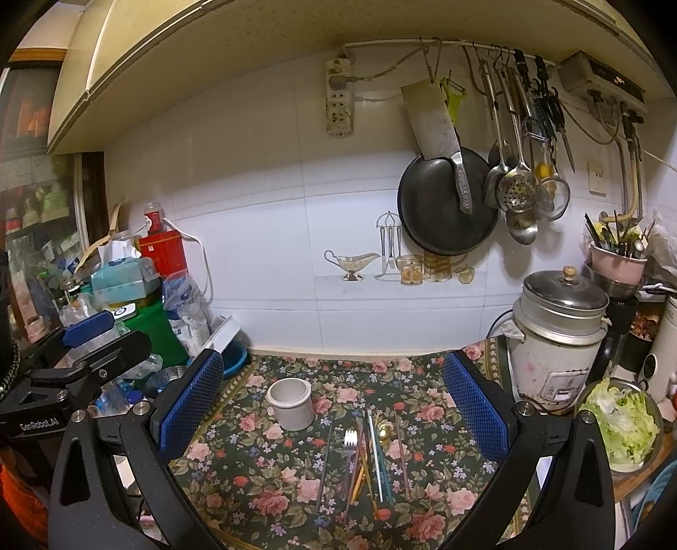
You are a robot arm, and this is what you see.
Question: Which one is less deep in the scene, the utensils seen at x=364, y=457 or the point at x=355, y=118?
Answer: The utensils seen at x=364, y=457 is nearer.

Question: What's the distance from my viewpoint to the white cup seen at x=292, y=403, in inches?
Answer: Approximately 18.3 in.

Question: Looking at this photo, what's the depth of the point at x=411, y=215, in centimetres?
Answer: Roughly 50.1 cm from the viewpoint.

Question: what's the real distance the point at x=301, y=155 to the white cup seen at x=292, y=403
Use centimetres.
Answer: The distance is about 54.7 cm.

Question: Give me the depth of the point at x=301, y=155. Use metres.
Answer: About 0.572 m.

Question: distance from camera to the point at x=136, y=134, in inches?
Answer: Roughly 25.1 in from the viewpoint.

